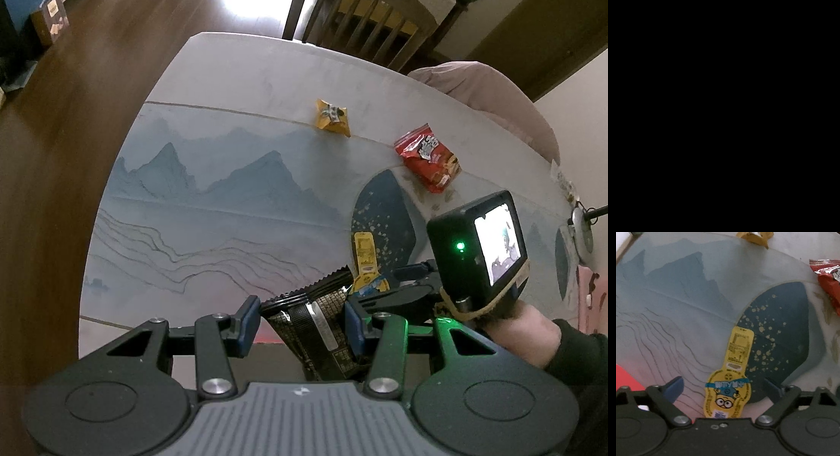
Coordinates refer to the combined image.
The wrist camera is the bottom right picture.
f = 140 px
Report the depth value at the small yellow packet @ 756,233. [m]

0.168 m

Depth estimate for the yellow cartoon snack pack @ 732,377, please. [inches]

6.3 in

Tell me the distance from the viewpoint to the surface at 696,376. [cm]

17.4 cm

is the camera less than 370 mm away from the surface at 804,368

Yes

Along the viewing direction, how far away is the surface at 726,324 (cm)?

17.9 cm

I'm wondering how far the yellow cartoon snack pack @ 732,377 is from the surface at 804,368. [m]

0.095 m

